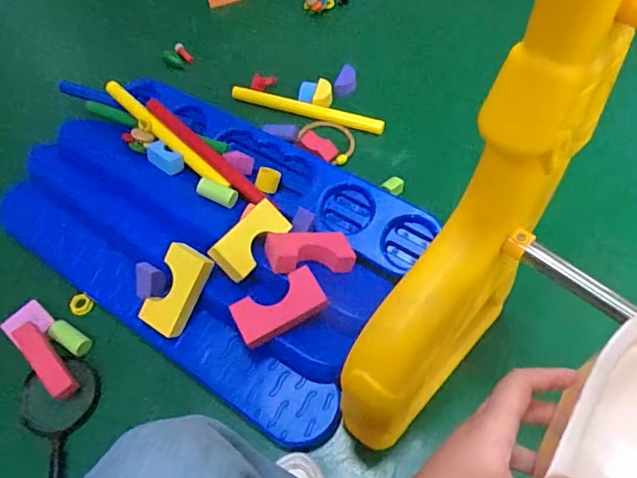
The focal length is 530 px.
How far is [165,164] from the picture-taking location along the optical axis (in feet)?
3.467

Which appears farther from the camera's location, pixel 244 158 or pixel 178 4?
pixel 178 4

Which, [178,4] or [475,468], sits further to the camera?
[178,4]

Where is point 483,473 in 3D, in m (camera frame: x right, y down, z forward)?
(0.086, 0.122, 0.276)

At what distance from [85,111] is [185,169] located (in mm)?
273

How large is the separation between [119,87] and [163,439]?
0.965 m

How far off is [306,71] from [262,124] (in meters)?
0.289

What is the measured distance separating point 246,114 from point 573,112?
0.834 metres

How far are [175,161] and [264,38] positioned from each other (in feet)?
1.830

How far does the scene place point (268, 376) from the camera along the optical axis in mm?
870

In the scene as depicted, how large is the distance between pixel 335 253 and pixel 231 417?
0.363 meters

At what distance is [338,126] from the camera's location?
3.815ft

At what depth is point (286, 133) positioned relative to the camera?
1.148 metres

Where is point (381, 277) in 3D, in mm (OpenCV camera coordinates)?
(112, 69, 947)

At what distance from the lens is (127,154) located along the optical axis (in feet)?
3.597

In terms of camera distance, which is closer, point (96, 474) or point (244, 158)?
point (96, 474)

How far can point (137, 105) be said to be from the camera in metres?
1.093

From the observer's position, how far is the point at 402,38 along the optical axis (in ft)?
4.610

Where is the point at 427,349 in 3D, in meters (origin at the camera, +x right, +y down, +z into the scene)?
(0.125, 0.127, 0.611)

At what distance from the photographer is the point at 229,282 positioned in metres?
0.910

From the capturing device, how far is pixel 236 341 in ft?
2.975

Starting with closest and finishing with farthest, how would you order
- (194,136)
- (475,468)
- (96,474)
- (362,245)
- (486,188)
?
1. (475,468)
2. (96,474)
3. (486,188)
4. (362,245)
5. (194,136)

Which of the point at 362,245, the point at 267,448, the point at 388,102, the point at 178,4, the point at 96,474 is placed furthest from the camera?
the point at 178,4
